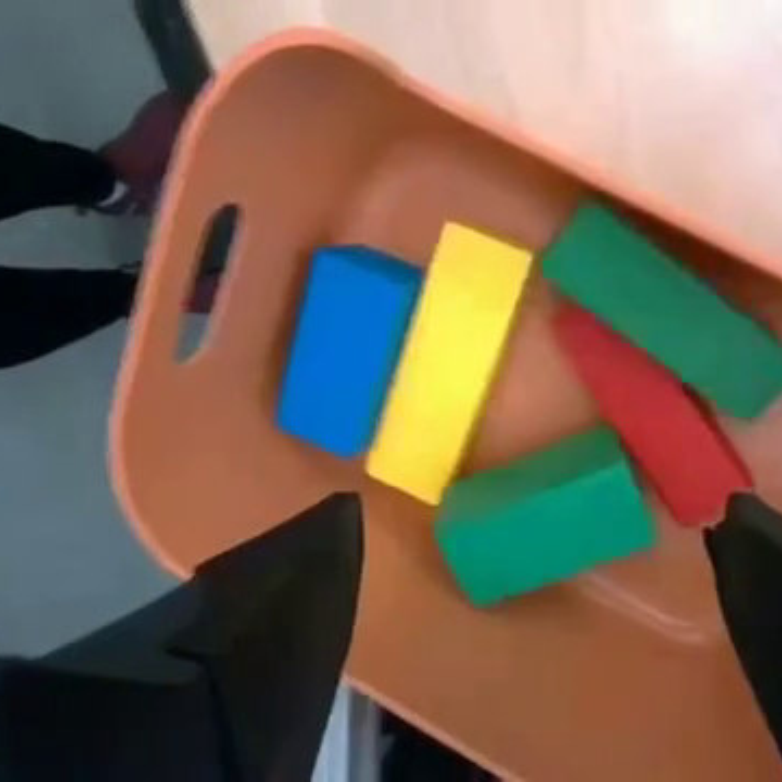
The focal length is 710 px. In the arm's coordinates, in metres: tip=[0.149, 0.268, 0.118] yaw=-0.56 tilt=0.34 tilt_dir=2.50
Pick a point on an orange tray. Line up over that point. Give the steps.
Orange tray: at (192, 413)
Spot straight below the gripper: (637, 352)
Offset right in the image ≈ -0.122 m
Offset up in the image ≈ -0.019 m
Image right, in the arm's axes = (cos(yaw), sin(yaw)) = (cos(-0.56), sin(-0.56)) = (0.847, -0.531)
Image up, in the arm's axes = (-sin(yaw), cos(yaw)) = (0.531, 0.847)
Move = offset right · image right + offset up · image up = -0.122 · (0.847, -0.531) + (-0.019) · (0.531, 0.847) = (-0.113, 0.049) m
Goal = tip + move = (0.149, 0.268) + (-0.113, 0.049) = (0.036, 0.317) m
Length of the move = √((-0.113)² + 0.049²) = 0.123 m
Lined up before the move (within 0.02 m)? 0.123 ≥ 0.02, so no
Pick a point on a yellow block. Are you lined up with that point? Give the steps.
Yellow block: at (455, 357)
Spot straight below the gripper: (637, 352)
Offset right in the image ≈ -0.055 m
Offset up in the image ≈ -0.006 m
Image right, in the arm's axes = (cos(yaw), sin(yaw)) = (cos(-0.56), sin(-0.56)) = (0.847, -0.531)
Image up, in the arm's axes = (-sin(yaw), cos(yaw)) = (0.531, 0.847)
Move = offset right · image right + offset up · image up = -0.055 · (0.847, -0.531) + (-0.006) · (0.531, 0.847) = (-0.050, 0.024) m
Goal = tip + move = (0.149, 0.268) + (-0.050, 0.024) = (0.099, 0.292) m
Length of the move = √((-0.050)² + 0.024²) = 0.055 m
Lined up (within 0.02 m)? 0.055 ≥ 0.02, so no
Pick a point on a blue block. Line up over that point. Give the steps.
Blue block: at (342, 346)
Spot straight below the gripper: (637, 352)
Offset right in the image ≈ -0.087 m
Offset up in the image ≈ -0.003 m
Image right, in the arm's axes = (cos(yaw), sin(yaw)) = (cos(-0.56), sin(-0.56)) = (0.847, -0.531)
Image up, in the arm's axes = (-sin(yaw), cos(yaw)) = (0.531, 0.847)
Move = offset right · image right + offset up · image up = -0.087 · (0.847, -0.531) + (-0.003) · (0.531, 0.847) = (-0.075, 0.044) m
Goal = tip + move = (0.149, 0.268) + (-0.075, 0.044) = (0.074, 0.312) m
Length of the move = √((-0.075)² + 0.044²) = 0.087 m
Lined up before the move (within 0.02 m)? 0.087 ≥ 0.02, so no
